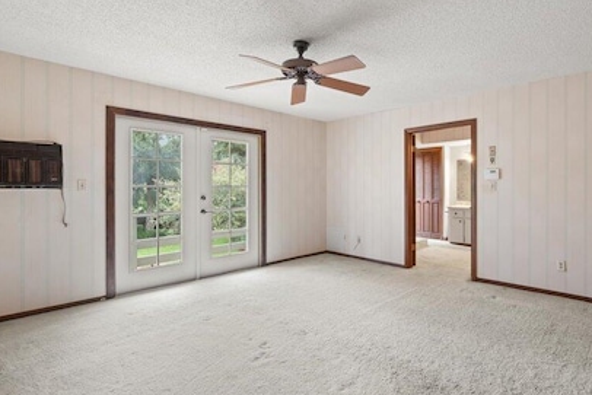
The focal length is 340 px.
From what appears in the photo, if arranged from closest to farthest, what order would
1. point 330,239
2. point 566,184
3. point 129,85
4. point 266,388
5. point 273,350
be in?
point 266,388 → point 273,350 → point 566,184 → point 129,85 → point 330,239

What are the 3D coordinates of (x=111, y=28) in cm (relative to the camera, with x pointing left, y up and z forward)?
(139, 132, 290)

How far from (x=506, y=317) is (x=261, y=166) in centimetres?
392

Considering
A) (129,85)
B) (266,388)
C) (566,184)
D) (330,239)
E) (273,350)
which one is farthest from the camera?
(330,239)

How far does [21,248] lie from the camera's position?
3.74 m

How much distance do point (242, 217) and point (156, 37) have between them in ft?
9.59

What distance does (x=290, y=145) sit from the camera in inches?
232

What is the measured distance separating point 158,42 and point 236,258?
10.3 feet

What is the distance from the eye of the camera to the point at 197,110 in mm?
4814

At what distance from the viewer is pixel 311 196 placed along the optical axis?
6239 mm

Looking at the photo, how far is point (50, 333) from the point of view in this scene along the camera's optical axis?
330 centimetres

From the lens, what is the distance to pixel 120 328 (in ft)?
10.9

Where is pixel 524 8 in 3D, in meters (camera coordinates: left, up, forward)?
(-1.58, 1.31, 2.11)

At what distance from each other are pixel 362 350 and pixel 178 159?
3359 millimetres

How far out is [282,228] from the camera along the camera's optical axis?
5.82 metres

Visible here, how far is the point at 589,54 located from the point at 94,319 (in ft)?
17.2

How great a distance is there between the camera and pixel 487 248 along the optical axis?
4.08 metres

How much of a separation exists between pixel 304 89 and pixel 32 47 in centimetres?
243

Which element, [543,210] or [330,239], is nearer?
[543,210]

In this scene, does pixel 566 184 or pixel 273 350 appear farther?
pixel 566 184

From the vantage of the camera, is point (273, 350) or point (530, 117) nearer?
point (273, 350)

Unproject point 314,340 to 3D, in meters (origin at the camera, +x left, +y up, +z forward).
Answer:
(-0.18, -1.16, 2.81)

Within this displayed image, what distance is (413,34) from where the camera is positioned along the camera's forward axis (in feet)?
8.60
